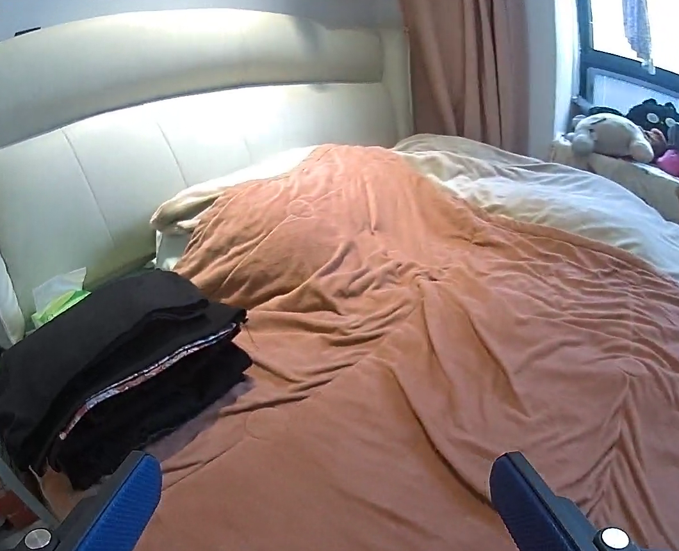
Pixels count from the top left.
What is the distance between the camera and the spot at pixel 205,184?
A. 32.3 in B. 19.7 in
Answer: A
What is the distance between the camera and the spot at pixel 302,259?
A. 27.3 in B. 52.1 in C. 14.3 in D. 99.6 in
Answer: A
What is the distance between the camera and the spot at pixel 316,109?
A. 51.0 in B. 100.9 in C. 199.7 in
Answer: A
